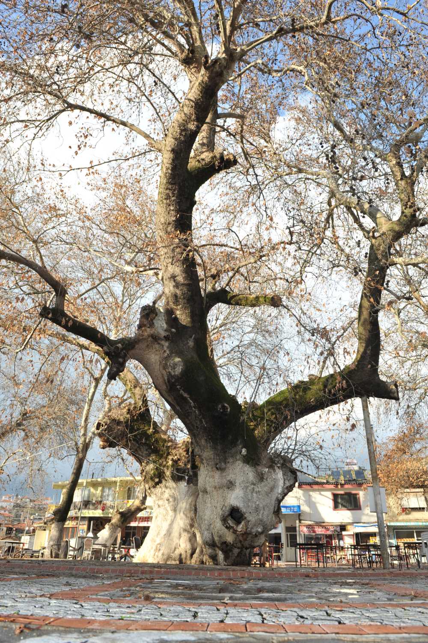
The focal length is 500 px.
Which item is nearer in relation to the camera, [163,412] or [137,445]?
[137,445]

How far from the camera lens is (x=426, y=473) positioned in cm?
2923

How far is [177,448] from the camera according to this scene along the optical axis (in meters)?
13.5

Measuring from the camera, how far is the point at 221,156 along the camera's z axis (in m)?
10.4

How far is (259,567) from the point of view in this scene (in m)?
10.6

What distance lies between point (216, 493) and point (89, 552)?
9.91 meters

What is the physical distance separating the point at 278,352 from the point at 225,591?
24.5 ft

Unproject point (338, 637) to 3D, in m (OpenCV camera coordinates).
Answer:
(0.63, 1.59, 2.51)

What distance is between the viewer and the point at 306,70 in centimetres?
1080

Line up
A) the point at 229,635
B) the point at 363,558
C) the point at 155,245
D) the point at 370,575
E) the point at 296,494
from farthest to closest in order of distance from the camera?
the point at 296,494 → the point at 363,558 → the point at 155,245 → the point at 370,575 → the point at 229,635

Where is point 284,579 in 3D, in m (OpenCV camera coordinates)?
(1.11, 4.08, 7.92)

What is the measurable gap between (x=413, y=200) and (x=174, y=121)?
204 inches

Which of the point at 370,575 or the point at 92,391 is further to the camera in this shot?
the point at 92,391

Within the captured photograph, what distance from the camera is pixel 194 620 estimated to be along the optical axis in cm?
301

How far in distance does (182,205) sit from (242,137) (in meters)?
3.17

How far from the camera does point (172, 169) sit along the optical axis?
32.9 feet

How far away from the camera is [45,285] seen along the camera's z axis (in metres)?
14.4

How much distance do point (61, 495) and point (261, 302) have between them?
11.6 m

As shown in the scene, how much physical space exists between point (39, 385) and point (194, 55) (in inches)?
462

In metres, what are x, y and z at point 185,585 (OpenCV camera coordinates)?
(-0.33, 3.08, 5.86)

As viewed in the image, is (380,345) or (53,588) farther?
(380,345)

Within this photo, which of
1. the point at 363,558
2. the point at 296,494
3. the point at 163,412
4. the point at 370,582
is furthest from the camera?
the point at 296,494

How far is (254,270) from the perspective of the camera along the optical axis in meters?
13.1
